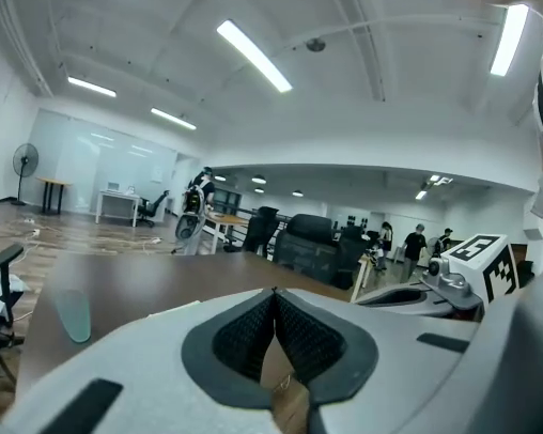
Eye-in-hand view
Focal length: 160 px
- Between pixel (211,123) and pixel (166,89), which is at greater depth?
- pixel (211,123)
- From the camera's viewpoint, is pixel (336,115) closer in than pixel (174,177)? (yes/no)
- yes
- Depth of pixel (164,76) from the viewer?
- 2.70 m
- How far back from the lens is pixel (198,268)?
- 0.77 m
